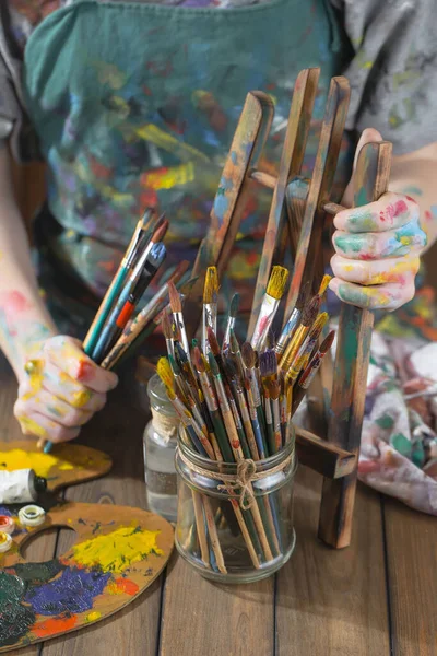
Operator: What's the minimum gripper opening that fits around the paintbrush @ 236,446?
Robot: about 0.6 centimetres
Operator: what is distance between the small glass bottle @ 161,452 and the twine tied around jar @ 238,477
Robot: about 11.9 centimetres
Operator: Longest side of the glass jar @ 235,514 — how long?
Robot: about 12.2 centimetres
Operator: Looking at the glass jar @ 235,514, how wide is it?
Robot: about 8.6 centimetres
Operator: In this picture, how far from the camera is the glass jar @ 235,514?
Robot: about 95.2 centimetres
